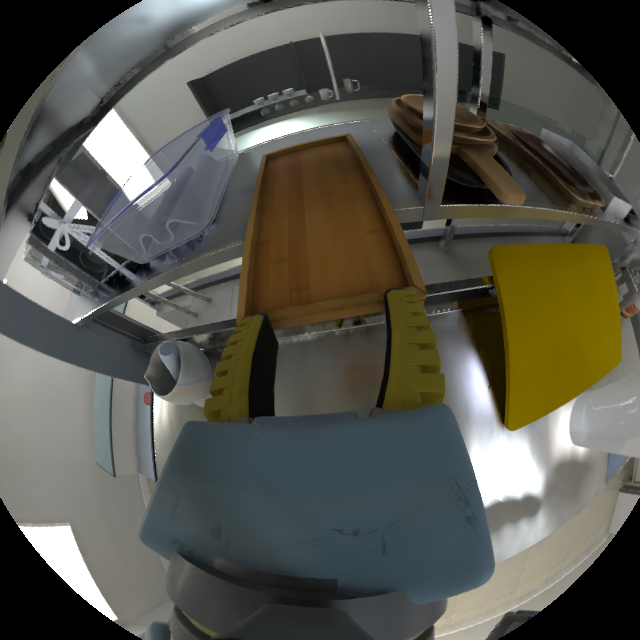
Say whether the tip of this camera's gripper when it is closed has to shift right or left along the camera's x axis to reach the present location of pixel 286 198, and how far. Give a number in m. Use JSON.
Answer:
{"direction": "left", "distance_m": 0.041}

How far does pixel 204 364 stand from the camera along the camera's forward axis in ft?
1.373

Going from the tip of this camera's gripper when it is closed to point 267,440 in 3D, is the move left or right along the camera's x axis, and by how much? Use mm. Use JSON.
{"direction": "left", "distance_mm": 17}

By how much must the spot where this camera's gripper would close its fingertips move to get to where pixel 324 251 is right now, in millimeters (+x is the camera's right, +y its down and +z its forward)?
(-1, -57, 33)

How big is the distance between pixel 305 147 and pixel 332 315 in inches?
10.71

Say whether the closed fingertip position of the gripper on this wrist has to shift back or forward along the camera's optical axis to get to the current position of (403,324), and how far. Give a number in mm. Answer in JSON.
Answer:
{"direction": "back", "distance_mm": 46}

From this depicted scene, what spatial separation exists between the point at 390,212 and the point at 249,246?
0.125 meters

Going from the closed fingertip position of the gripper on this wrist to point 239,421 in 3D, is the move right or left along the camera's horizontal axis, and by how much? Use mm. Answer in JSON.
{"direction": "left", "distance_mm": 31}

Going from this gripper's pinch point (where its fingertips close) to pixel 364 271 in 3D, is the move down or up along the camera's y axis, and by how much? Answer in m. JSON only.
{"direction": "up", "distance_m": 0.038}

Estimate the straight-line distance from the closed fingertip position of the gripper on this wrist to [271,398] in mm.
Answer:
60

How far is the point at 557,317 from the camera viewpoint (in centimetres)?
27.9

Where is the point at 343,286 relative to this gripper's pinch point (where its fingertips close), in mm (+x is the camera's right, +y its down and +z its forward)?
(12, -26, 17)

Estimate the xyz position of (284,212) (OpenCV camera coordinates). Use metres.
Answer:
(-0.036, -0.109, 0.204)

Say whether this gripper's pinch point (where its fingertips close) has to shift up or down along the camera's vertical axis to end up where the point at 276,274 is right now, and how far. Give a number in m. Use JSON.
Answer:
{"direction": "up", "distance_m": 0.039}

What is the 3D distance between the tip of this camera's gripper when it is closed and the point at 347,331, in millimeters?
337

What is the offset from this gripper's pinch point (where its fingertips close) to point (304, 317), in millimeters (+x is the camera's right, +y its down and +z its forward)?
(-15, -4, 7)

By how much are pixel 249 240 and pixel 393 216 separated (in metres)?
0.128

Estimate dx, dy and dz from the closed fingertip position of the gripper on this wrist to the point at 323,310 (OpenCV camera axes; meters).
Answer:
(-0.002, -0.008, 0.003)

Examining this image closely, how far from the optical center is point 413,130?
0.184 metres

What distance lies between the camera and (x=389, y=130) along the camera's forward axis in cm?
25.8
